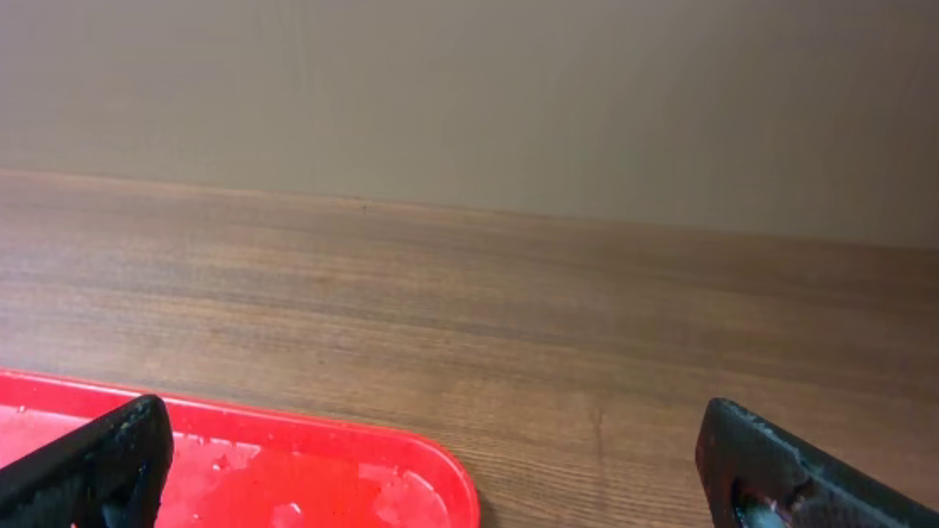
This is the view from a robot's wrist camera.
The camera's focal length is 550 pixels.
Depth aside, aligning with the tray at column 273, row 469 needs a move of 9 cm left and 18 cm down.
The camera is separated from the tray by 30 cm.
